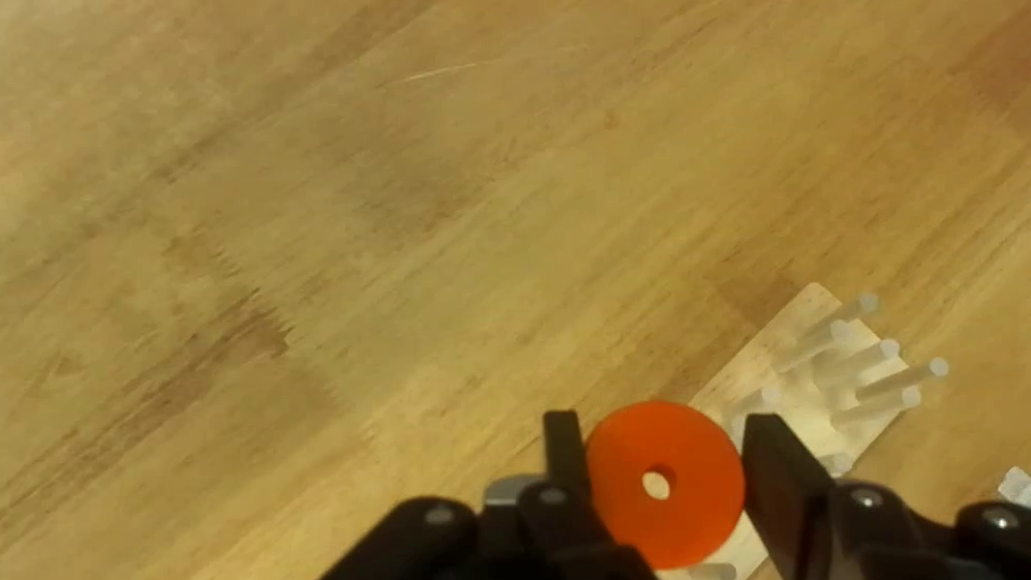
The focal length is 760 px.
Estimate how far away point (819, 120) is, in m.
0.310
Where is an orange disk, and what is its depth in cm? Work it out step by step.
Position in the image: (657, 437)
Endpoints: (655, 401), (679, 567)
Size in the image = √((679 - 655)² + (567 - 401)²) = 168 px
True size ≈ 3.7 cm
Distance from the camera = focal length · true size / size in the image = 760 · 3.7 / 168 = 16.7 cm
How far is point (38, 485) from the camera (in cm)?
24.8
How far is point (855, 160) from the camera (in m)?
0.307
